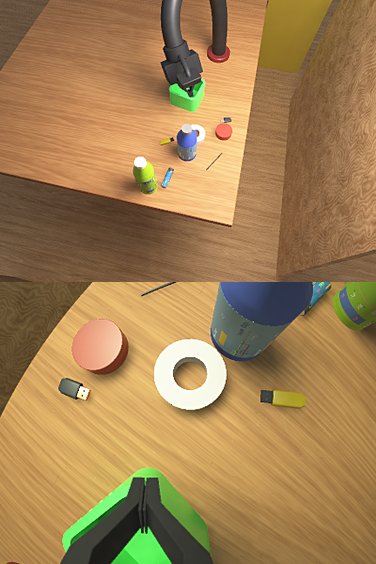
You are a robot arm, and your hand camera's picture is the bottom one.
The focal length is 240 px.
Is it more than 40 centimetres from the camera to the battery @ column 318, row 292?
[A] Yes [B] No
[B]
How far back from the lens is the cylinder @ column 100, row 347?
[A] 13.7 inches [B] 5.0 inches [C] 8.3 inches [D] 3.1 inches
[C]
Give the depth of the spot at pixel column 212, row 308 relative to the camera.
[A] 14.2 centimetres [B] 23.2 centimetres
[B]
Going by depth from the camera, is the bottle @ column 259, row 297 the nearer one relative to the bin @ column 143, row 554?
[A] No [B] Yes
[B]
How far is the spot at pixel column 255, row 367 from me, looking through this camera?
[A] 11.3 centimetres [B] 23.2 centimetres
[B]
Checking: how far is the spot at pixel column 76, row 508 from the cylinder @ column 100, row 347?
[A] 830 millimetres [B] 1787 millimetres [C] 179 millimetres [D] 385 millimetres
[C]
